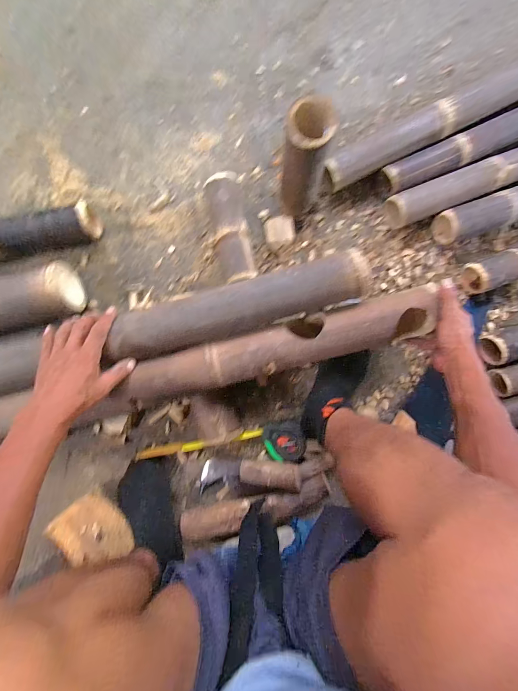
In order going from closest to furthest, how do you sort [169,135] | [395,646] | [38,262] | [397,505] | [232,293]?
1. [395,646]
2. [397,505]
3. [232,293]
4. [38,262]
5. [169,135]

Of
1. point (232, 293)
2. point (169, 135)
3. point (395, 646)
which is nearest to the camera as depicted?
point (395, 646)

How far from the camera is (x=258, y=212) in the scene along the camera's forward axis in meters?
0.602

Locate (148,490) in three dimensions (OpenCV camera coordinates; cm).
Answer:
(-21.4, 28.2, 57.3)

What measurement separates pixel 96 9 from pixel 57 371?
73.1 cm

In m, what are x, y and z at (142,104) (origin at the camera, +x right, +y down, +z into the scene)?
(-0.235, -0.484, 0.594)

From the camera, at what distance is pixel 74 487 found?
57.2 centimetres

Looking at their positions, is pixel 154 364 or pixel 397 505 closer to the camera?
pixel 397 505

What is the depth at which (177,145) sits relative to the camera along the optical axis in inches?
23.44

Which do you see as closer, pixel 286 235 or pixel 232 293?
pixel 232 293

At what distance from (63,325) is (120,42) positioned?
1.935ft

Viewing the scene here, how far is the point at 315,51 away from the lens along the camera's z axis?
0.604m

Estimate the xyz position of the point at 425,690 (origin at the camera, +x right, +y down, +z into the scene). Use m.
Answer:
(0.098, 0.204, 0.175)

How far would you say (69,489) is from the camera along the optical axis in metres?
0.571

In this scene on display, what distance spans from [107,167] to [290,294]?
0.463 meters

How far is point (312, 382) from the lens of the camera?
1.934 feet

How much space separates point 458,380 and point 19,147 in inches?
35.47

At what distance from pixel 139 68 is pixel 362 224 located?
54.5 centimetres

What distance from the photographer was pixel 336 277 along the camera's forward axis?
1.507 feet

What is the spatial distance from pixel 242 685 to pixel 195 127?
81.5 centimetres

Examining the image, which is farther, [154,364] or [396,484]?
[154,364]

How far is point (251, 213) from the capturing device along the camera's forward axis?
60.2cm

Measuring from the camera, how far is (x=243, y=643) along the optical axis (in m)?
0.304
